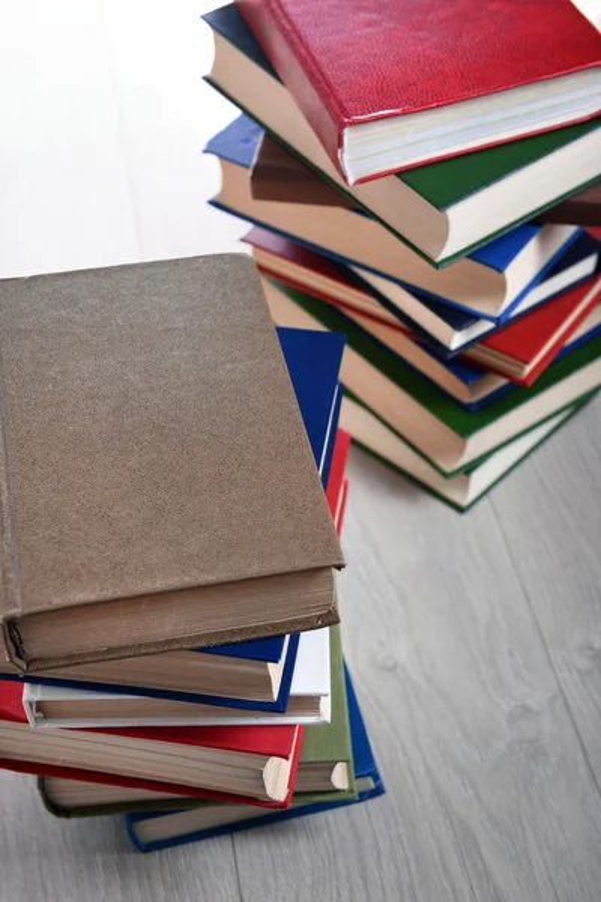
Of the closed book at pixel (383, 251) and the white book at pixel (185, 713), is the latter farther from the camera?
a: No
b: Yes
a
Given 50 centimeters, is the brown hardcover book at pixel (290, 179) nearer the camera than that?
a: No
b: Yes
a
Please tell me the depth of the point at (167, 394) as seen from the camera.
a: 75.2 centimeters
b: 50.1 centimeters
a
